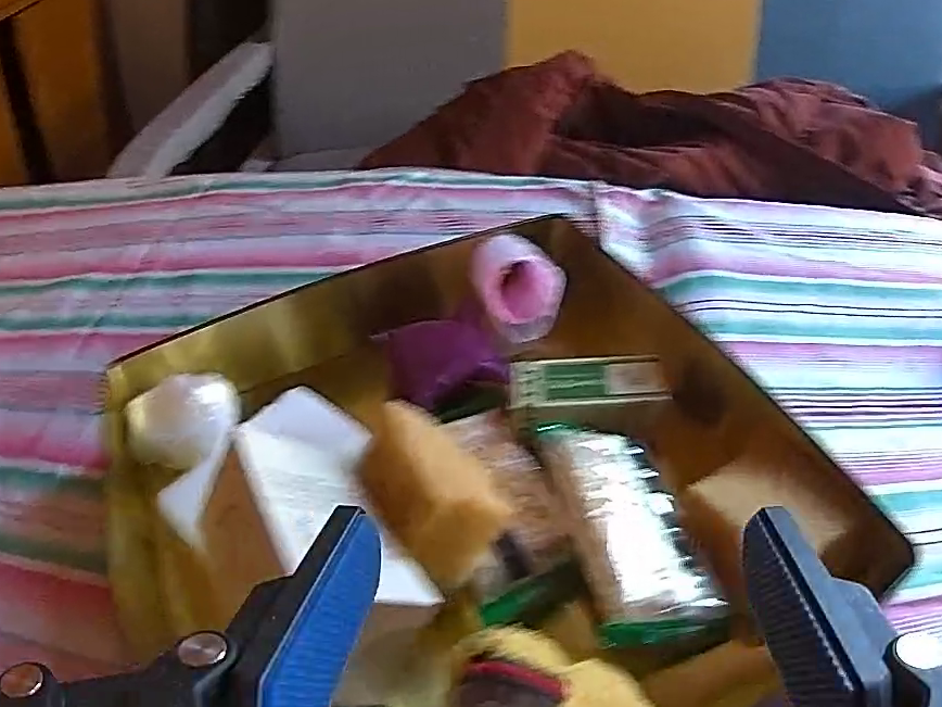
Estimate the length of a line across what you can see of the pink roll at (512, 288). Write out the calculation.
Physical size ≈ 4.3 cm
Opposite edges: (480, 305), (557, 266)
Size in the image = √((557 - 480)² + (305 - 266)²) = 86 px
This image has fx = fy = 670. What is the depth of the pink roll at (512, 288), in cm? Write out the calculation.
Distance from the camera = focal length × physical size / size in the image = 670 × 4.3 / 86 = 33.5 cm
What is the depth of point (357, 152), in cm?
98.5
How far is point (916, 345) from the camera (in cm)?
40.0
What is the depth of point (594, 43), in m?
0.923
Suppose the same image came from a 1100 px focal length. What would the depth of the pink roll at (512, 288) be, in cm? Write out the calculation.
Distance from the camera = focal length × physical size / size in the image = 1100 × 4.3 / 86 = 55.0 cm
